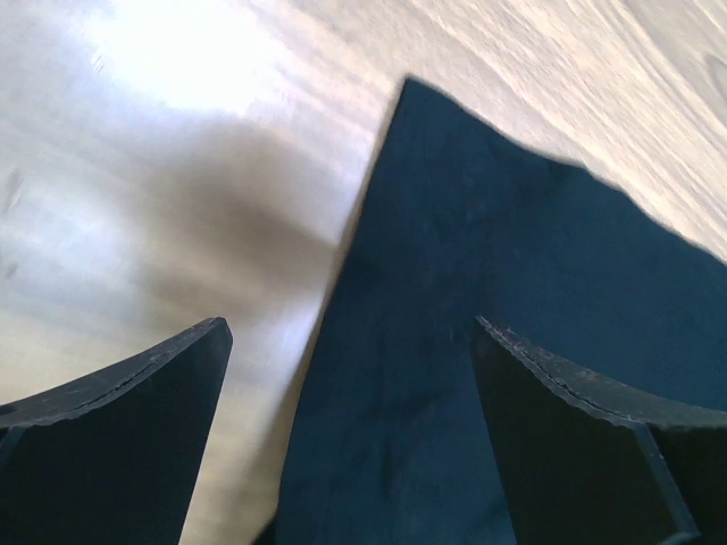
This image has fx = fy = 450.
the cloth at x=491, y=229 separation from fingertips (metres)	0.085
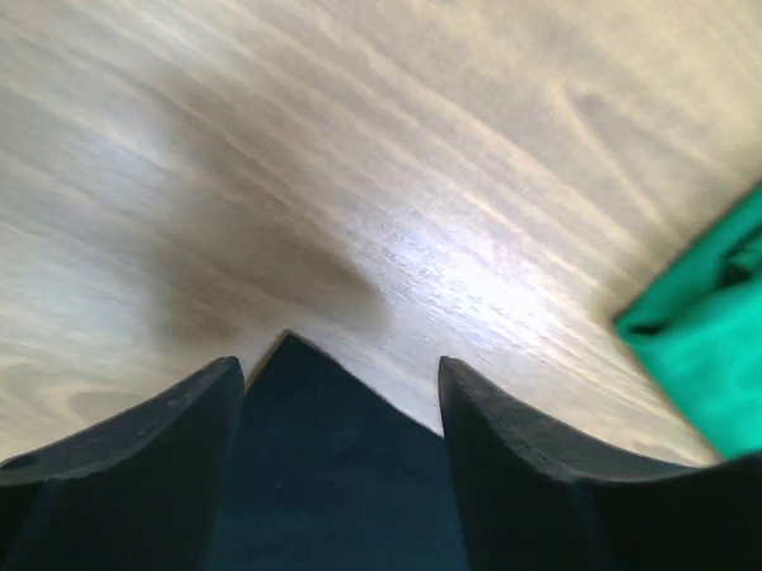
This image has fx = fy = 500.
the cloth at x=692, y=330 separation from fingertips (metres)	0.128
